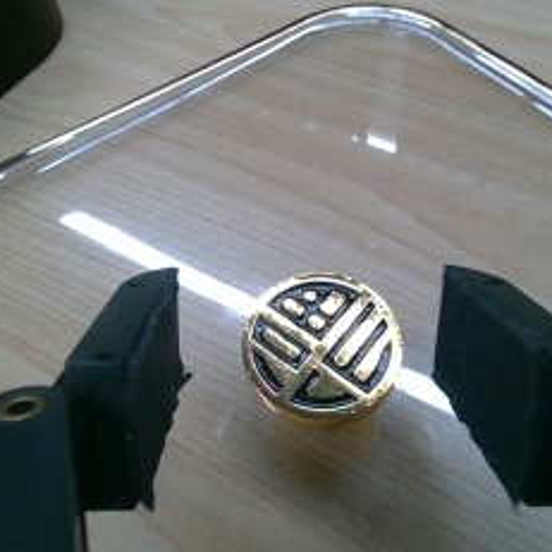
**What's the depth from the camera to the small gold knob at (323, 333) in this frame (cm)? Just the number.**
10.9

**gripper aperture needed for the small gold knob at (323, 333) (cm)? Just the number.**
3.3

